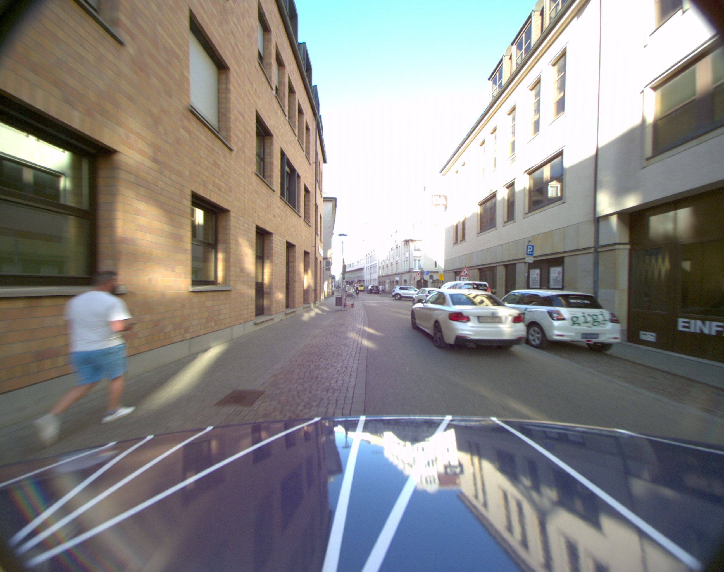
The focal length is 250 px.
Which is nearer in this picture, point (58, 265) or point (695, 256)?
point (58, 265)

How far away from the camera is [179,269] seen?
5056 millimetres

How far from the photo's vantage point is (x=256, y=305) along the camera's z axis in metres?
9.74

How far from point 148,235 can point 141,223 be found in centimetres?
22

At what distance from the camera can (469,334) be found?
488 centimetres

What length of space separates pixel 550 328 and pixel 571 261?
563 centimetres

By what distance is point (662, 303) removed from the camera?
7.11 m

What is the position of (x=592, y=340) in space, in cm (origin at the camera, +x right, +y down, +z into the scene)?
(515, 115, 572)

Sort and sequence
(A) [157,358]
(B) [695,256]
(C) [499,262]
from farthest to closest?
(C) [499,262], (B) [695,256], (A) [157,358]

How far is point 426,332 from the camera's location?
22.5 feet

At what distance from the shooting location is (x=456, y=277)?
69.8 ft

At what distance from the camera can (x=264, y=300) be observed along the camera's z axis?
979cm

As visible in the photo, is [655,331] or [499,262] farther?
[499,262]

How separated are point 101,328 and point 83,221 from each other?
222 centimetres

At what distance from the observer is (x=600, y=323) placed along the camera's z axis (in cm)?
573

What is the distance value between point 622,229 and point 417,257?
27.6 meters

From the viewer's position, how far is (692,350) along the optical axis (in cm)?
638

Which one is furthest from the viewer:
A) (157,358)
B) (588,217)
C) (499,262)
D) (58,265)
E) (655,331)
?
(499,262)

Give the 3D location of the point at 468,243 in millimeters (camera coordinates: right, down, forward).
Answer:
(7738, -3354, 18835)

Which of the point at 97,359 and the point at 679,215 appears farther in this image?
the point at 679,215

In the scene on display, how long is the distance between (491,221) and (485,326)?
1343cm

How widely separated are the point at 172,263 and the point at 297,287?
8.16 m

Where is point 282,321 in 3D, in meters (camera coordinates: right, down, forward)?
(-3.47, 1.41, 10.91)
